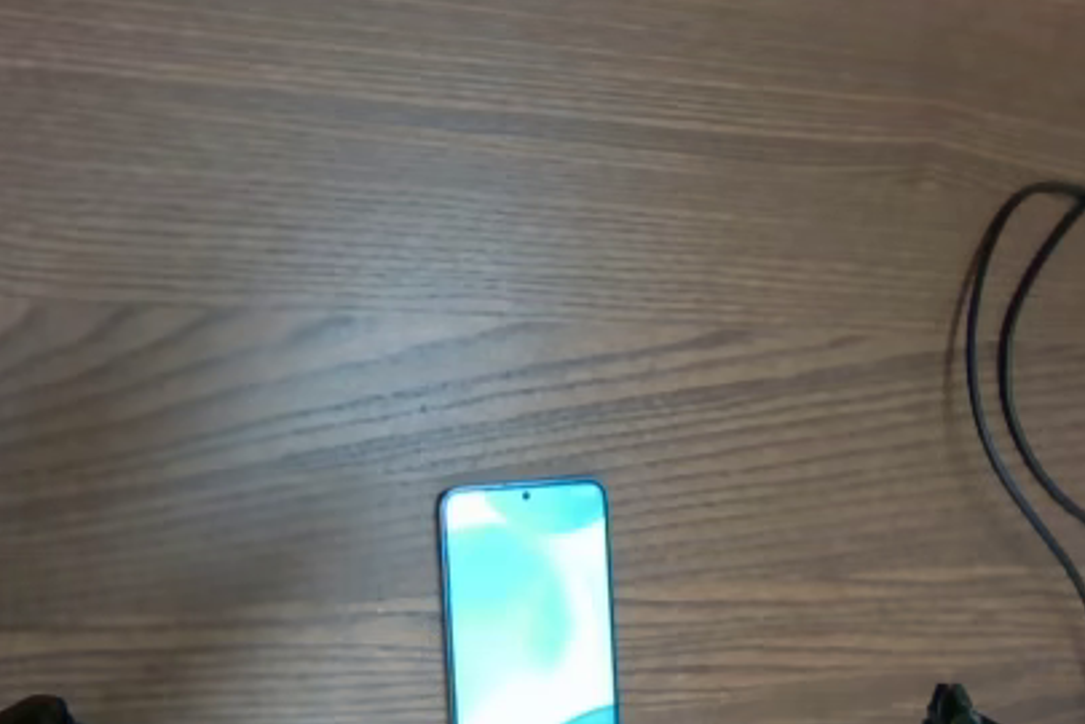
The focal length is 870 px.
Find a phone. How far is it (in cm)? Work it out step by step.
Position in the image: (526, 569)
Edge pixels: (447, 671), (613, 662)
Span in pixels = √((613 − 447)² + (671 − 662)²) = 166 px
Actual span ≈ 7.4 cm
Depth = focal length × actual span / span in pixels = 870 × 7.4 / 166 = 38.8 cm
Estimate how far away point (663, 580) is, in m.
0.404
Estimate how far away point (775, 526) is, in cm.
42.3
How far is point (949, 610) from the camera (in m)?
0.453
